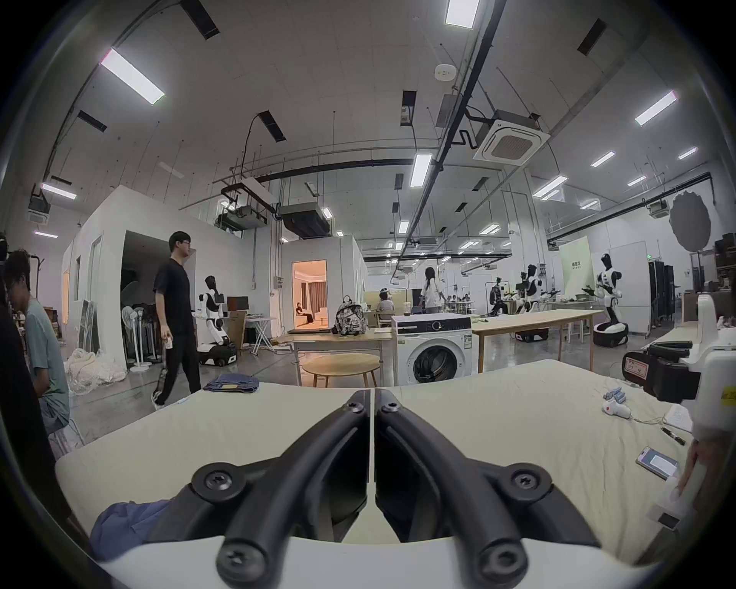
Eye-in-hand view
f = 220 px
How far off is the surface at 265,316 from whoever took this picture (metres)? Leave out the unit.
5.82
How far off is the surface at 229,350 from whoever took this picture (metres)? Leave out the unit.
3.15
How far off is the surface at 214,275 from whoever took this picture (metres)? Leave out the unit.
4.58
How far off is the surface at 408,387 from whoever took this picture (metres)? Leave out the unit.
1.03
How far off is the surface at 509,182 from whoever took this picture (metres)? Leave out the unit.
5.73
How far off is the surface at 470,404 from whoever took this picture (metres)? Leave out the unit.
0.75
